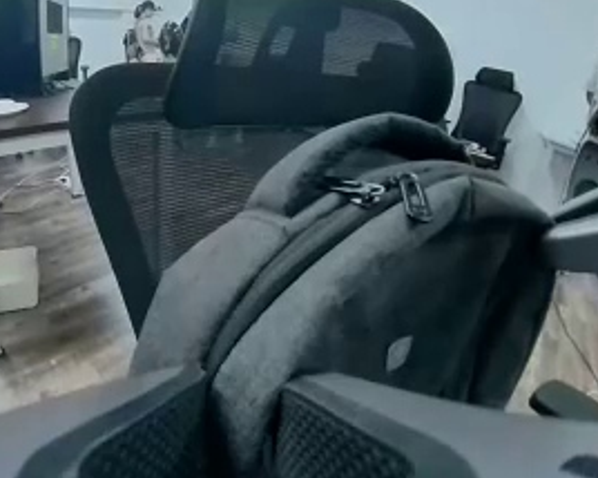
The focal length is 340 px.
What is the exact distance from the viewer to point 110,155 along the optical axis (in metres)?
0.285

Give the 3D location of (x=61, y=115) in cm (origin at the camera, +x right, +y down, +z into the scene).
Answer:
(-67.6, -34.9, 77.1)

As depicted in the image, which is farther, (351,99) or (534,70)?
(534,70)

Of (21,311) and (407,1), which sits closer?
(21,311)

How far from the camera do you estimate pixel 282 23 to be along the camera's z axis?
1.000ft

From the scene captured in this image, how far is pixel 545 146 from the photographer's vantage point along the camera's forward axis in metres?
2.615

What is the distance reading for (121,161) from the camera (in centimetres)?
29.1

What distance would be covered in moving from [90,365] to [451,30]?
3599 mm

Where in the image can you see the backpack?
(393, 269)

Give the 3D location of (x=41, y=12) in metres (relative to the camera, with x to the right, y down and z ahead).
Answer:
(-0.938, -0.841, 0.851)

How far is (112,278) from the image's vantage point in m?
1.350

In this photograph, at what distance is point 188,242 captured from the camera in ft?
1.087

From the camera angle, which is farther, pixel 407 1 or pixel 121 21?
pixel 121 21

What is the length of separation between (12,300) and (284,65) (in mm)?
1363

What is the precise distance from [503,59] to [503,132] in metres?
0.663

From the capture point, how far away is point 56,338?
1016mm

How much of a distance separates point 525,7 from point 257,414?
3.601 metres

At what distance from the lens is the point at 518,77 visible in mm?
2564
